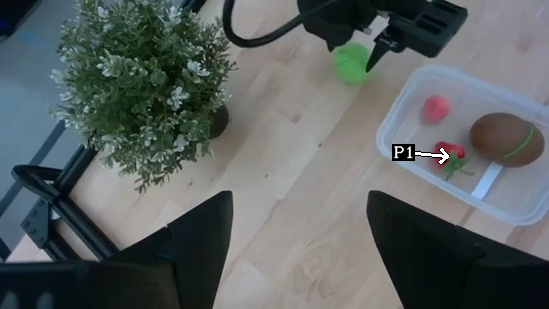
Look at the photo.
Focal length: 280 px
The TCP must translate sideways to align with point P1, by 183 mm right.
